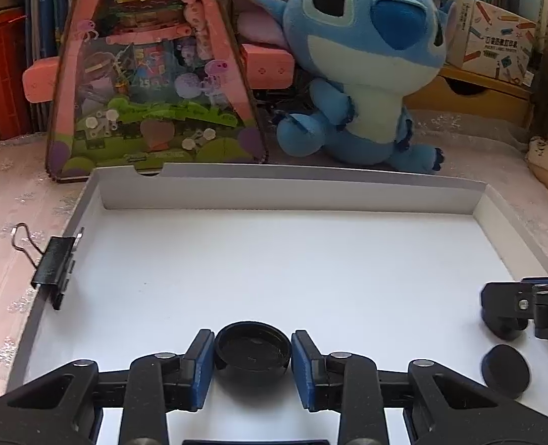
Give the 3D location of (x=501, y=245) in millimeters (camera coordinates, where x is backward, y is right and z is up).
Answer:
(-254, 177, -15)

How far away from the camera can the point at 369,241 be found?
0.812 feet

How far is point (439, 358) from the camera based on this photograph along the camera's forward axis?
180 mm

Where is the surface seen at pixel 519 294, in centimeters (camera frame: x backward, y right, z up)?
(-16.4, 12.9, -3.5)

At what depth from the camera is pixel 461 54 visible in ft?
1.27

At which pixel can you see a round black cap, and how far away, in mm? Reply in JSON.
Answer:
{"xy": [253, 351], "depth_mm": 159}

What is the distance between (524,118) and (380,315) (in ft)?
1.38

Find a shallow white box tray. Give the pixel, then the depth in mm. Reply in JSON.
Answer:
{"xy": [289, 192], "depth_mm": 259}

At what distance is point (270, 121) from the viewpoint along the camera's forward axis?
11.86 inches

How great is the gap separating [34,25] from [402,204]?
1.238ft

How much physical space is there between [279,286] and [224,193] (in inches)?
3.13

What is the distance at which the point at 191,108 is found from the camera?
0.28 metres

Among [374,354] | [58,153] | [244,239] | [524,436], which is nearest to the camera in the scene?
[524,436]

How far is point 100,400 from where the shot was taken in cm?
8.4

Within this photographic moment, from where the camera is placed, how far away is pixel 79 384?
3.00 inches

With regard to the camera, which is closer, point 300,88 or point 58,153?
point 58,153

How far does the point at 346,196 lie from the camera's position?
0.872 ft

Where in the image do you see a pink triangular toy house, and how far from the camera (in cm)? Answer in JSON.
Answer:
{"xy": [152, 66], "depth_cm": 25.6}

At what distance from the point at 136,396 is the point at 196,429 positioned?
82 mm

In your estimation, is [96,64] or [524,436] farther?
[96,64]

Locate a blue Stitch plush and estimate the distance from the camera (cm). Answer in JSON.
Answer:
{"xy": [364, 56], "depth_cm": 26.2}

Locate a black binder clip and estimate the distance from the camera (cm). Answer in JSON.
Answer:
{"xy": [54, 266], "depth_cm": 15.8}
